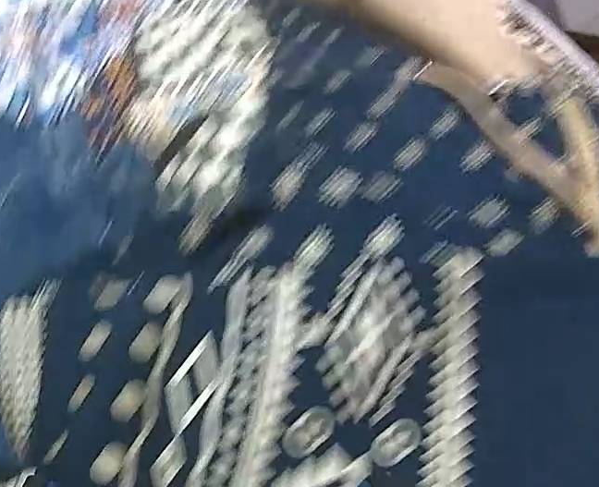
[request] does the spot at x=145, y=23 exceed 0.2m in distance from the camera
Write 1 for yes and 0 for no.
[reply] 1
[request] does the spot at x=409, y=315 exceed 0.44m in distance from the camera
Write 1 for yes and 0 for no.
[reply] 0
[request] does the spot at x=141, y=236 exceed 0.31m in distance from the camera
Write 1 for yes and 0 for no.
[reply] 0
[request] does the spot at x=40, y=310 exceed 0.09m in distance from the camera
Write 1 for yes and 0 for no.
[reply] 1
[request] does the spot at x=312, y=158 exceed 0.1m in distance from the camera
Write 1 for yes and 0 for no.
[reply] 1
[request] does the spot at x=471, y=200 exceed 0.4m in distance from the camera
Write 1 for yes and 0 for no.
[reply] 0
